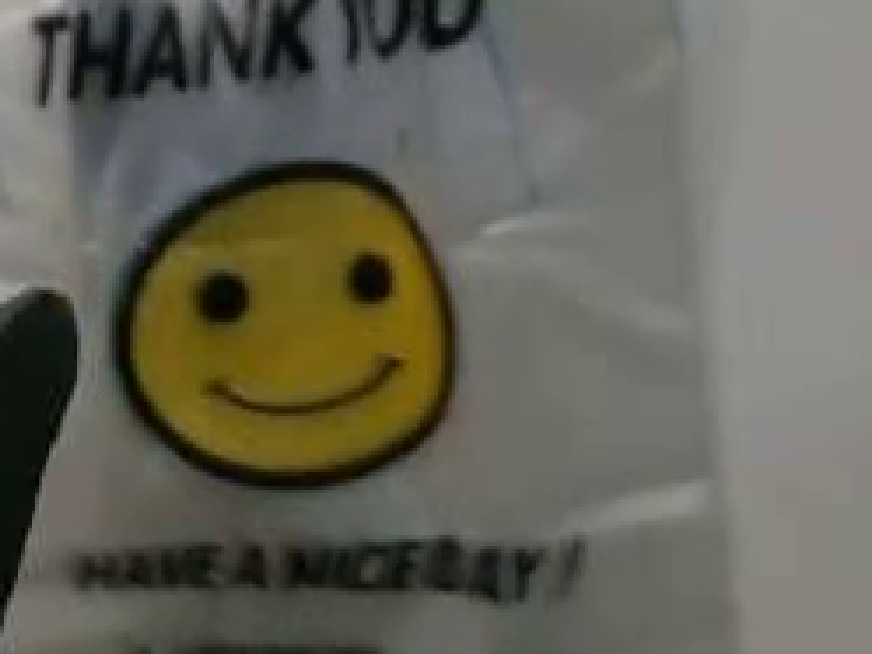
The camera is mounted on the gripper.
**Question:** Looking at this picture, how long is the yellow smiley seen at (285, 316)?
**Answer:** 12.5 centimeters

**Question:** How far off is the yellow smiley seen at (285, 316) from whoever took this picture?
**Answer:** 41.4 centimeters

